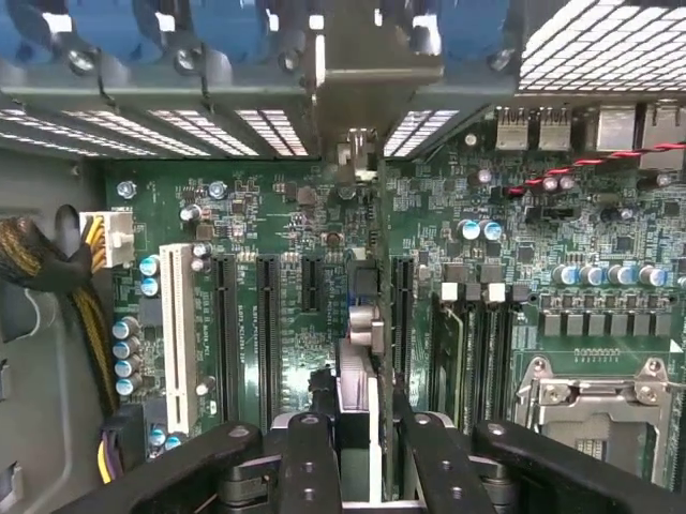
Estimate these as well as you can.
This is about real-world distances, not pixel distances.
Input: Find the distance between point 530,457 and point 519,251. Tell me briefly.
Output: Around 11.9 cm, point to point.
Input: Would you say the motherboard @ 267,225 lies more than 8 cm from where the camera is?
Output: yes
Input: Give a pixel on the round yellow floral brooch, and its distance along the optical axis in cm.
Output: I can't find the round yellow floral brooch in this picture.
Input: In three-dimensional space, how far apart are point 565,429 and point 525,262? Tell me briefly.
Output: Just about 8.4 cm.
